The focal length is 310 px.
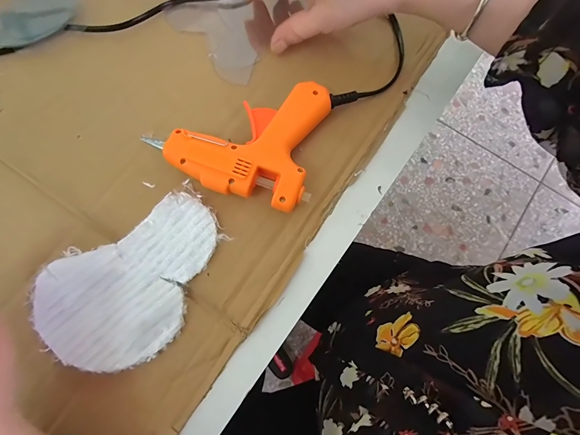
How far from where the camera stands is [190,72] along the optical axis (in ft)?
0.934

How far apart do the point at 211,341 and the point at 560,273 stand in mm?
226

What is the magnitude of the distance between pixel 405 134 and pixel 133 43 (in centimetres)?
26.8

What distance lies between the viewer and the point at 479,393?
0.607 feet

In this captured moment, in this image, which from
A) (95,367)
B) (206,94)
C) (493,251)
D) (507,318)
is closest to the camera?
(507,318)

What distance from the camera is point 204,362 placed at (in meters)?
0.229

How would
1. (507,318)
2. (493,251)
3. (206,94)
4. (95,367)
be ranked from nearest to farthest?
(507,318) → (95,367) → (206,94) → (493,251)

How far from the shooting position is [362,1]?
0.239 metres

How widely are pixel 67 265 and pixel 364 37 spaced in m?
0.324

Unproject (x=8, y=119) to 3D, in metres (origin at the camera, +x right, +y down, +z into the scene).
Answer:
(-0.247, -0.086, 0.270)

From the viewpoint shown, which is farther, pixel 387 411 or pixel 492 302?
pixel 387 411

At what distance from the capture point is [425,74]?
0.299 metres

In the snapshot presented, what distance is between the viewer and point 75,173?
0.261 meters

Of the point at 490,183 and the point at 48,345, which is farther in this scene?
the point at 490,183

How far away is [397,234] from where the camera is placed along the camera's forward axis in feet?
3.539

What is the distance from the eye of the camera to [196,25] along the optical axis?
0.295 meters

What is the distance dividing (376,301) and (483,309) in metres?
0.165

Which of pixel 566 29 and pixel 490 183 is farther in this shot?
pixel 490 183

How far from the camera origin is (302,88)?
0.848 feet

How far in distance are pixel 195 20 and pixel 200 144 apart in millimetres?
147

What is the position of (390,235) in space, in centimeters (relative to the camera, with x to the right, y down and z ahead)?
(35.4, 6.3, 107.8)

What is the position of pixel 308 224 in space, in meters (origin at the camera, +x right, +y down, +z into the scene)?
(0.016, 0.005, 0.255)

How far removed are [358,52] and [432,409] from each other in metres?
0.296
